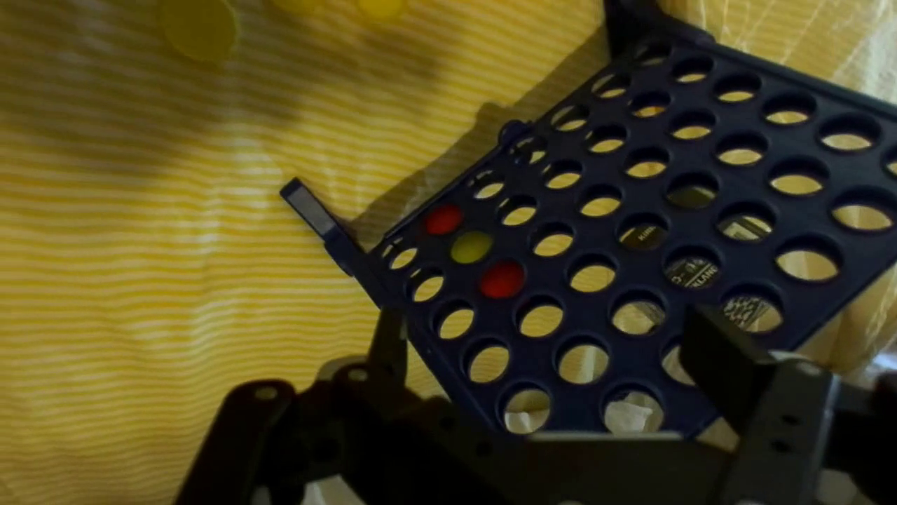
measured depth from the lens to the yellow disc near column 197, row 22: 24 cm.
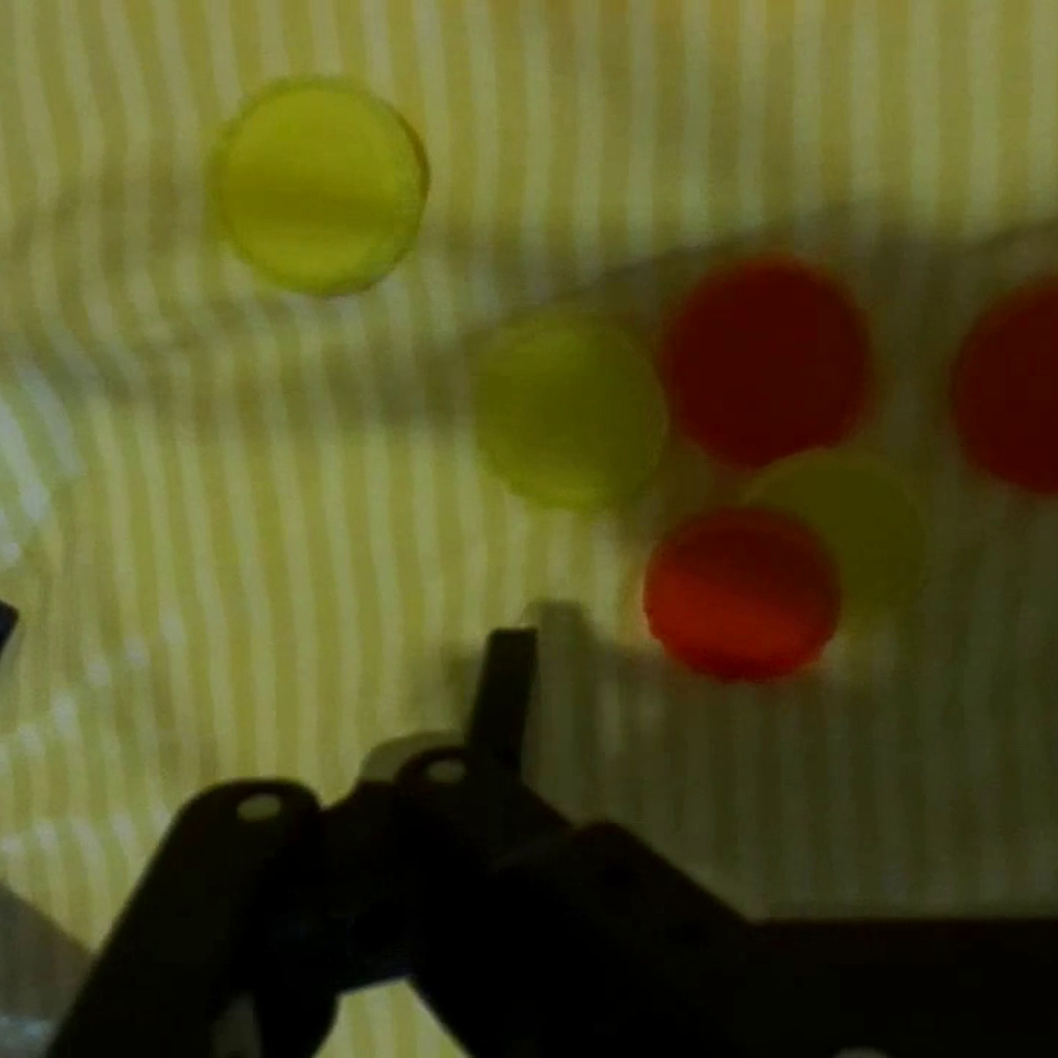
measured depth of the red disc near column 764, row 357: 17 cm.
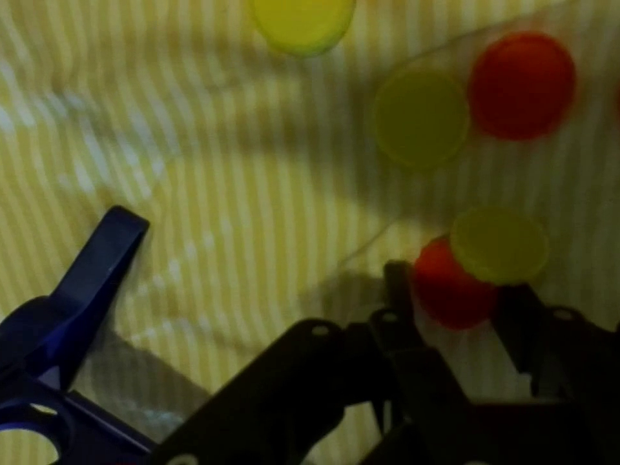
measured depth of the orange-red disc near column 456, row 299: 15 cm.
